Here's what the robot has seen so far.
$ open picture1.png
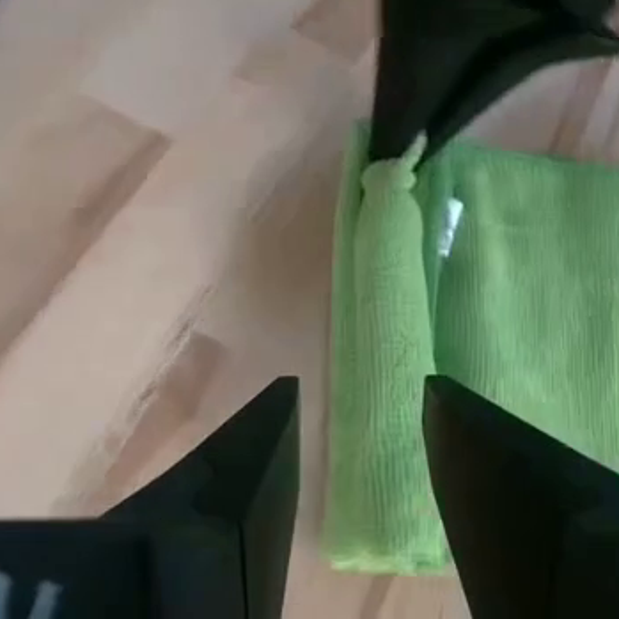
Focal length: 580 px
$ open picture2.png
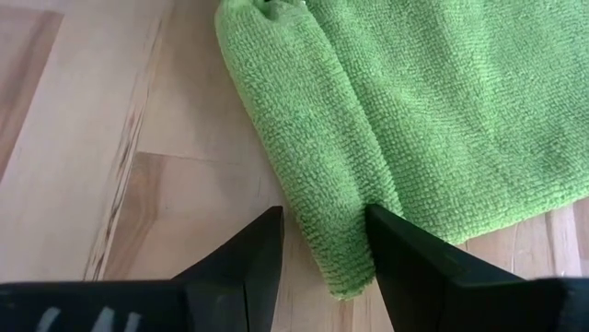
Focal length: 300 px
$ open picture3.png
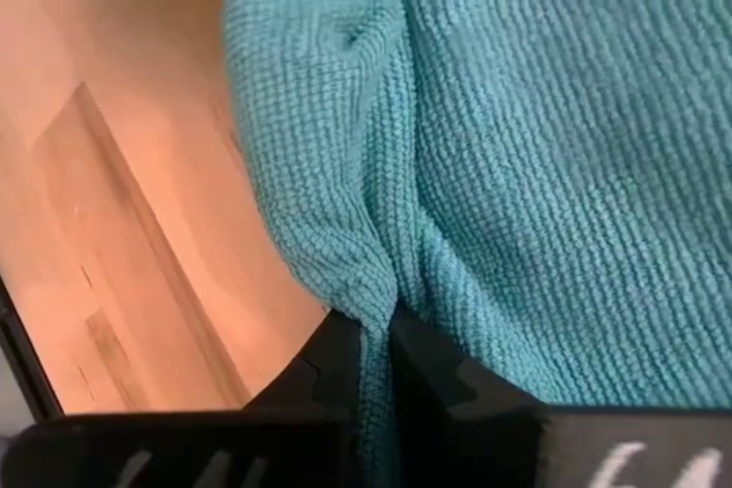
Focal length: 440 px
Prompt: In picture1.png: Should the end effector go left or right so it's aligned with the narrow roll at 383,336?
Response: To reach the narrow roll at 383,336, the hand has to go right.

